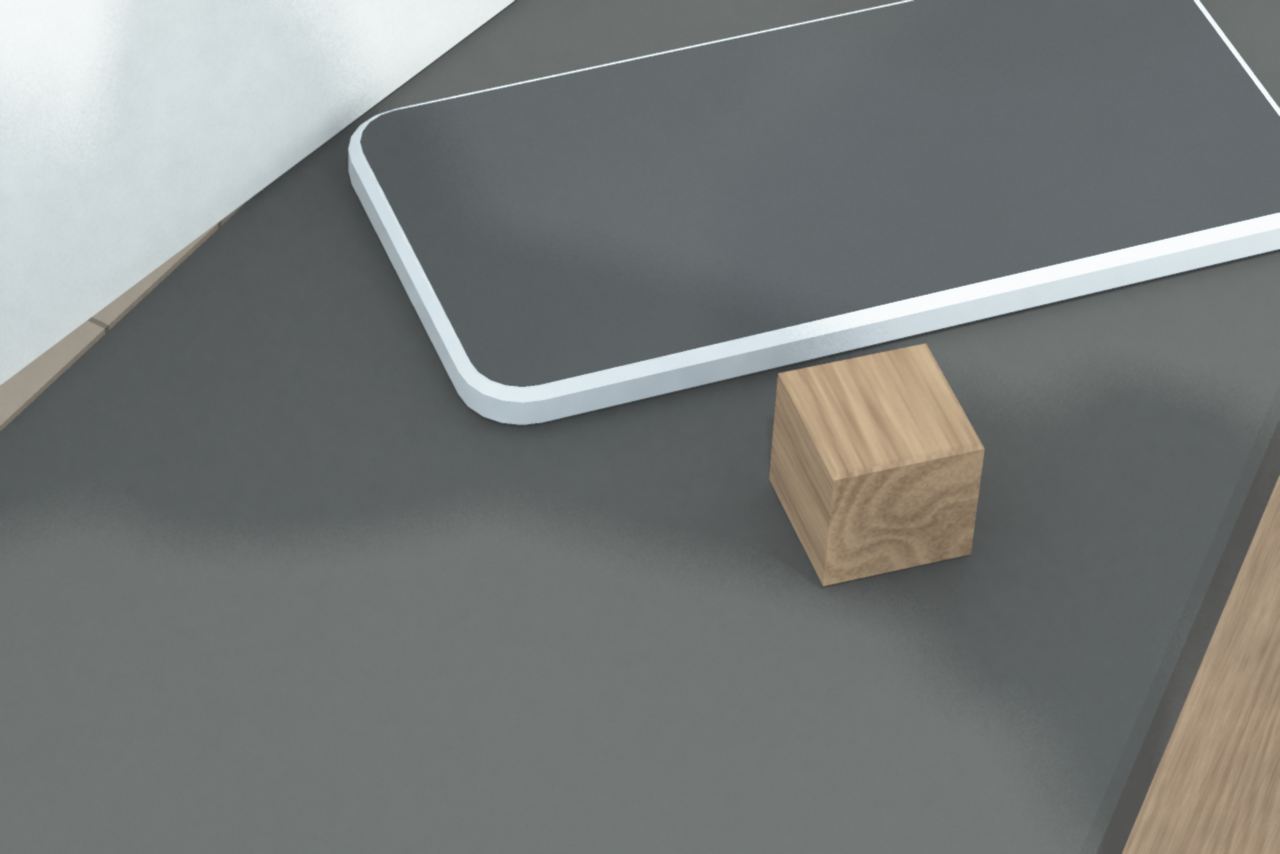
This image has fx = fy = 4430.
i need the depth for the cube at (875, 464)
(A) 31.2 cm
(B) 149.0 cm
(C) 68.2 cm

C

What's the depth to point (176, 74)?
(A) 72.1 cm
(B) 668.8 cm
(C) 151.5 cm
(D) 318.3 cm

A

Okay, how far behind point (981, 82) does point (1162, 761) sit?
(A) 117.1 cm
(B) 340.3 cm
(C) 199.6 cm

A

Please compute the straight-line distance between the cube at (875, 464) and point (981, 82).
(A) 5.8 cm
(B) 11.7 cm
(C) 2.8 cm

B

